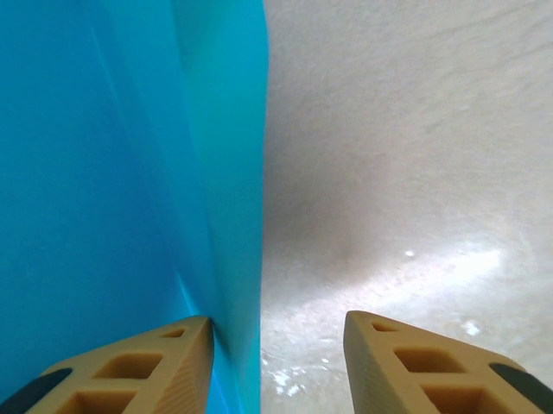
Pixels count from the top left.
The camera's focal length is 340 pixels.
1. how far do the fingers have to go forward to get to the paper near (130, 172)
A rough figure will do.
About 0.03 metres along the axis.
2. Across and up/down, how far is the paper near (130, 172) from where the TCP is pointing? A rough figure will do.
The offset is 0.05 metres left and 0.03 metres up.
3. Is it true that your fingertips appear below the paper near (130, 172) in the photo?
Yes.
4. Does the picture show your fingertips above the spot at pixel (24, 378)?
Yes.
